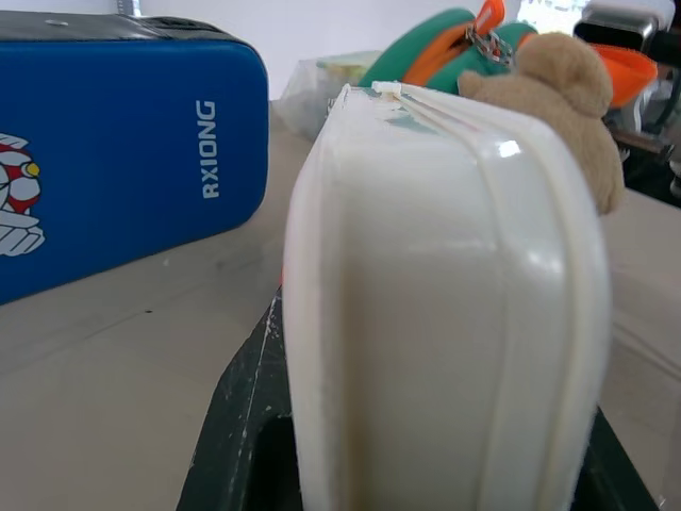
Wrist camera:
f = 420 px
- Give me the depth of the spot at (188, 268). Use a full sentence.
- The spot at (188, 268) appears at a camera distance of 15.7 inches.
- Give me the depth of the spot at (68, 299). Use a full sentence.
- The spot at (68, 299) appears at a camera distance of 13.4 inches.
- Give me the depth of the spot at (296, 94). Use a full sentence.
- The spot at (296, 94) appears at a camera distance of 25.5 inches.
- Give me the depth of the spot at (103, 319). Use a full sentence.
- The spot at (103, 319) appears at a camera distance of 13.0 inches.
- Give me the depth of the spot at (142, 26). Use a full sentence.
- The spot at (142, 26) appears at a camera distance of 12.9 inches.
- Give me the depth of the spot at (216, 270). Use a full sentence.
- The spot at (216, 270) appears at a camera distance of 15.8 inches.
